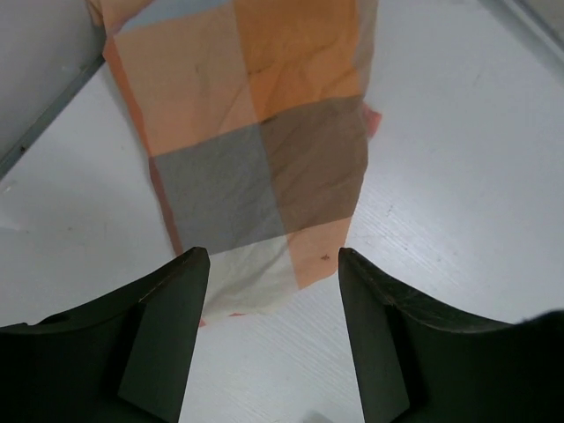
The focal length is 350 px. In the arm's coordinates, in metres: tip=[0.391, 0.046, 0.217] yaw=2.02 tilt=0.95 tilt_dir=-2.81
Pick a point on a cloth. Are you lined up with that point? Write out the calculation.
Cloth: at (256, 150)
Where the gripper would land if lowered vertically: (250, 243)
Offset right in the image ≈ 0.004 m
Offset up in the image ≈ 0.078 m
Image right, in the arm's axes = (cos(yaw), sin(yaw)) = (cos(2.02), sin(2.02)) = (-0.434, 0.901)
Image up, in the arm's axes = (-sin(yaw), cos(yaw)) = (-0.901, -0.434)
Move = offset right × image right + offset up × image up = 0.004 × (-0.434, 0.901) + 0.078 × (-0.901, -0.434) = (-0.072, -0.030) m
New position = tip + move = (0.391, 0.046) + (-0.072, -0.030) = (0.319, 0.016) m
Length of the move = √((-0.072)² + (-0.030)²) = 0.078 m
Lined up (within 0.02 m)? 0.078 ≥ 0.02, so no
